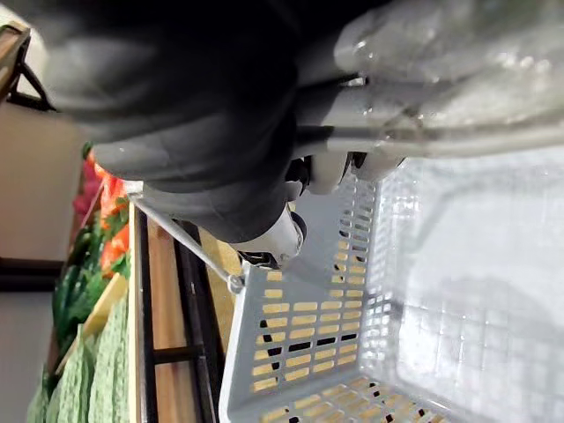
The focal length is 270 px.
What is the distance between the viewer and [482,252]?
0.844ft

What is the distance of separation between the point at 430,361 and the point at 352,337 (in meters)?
0.080

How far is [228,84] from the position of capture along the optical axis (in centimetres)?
4.6

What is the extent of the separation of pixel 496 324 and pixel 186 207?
29.7 cm

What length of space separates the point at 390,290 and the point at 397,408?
11.7 cm

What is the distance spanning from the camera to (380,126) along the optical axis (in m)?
0.063

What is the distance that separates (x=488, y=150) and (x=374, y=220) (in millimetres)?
294

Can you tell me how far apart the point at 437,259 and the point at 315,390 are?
0.616ft

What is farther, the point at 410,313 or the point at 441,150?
the point at 410,313

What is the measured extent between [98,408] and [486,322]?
538 millimetres

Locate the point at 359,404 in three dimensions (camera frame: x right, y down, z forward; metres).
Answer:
(0.085, 0.185, 0.268)

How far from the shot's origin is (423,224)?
0.990 ft

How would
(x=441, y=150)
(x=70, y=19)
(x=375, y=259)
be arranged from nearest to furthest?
(x=70, y=19) < (x=441, y=150) < (x=375, y=259)

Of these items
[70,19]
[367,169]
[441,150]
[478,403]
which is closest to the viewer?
[70,19]

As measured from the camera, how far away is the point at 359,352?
0.316m

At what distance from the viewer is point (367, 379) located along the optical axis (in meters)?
0.301

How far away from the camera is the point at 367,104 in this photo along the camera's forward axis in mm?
62

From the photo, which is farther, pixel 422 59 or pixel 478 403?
pixel 478 403

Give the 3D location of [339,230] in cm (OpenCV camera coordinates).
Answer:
(7.4, 1.0, 30.1)

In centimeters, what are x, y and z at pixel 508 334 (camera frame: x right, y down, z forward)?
(20.6, 10.0, 23.1)

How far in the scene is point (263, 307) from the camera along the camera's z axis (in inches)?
9.28

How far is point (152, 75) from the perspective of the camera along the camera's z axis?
4.1 cm

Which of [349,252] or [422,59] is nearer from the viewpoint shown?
[422,59]
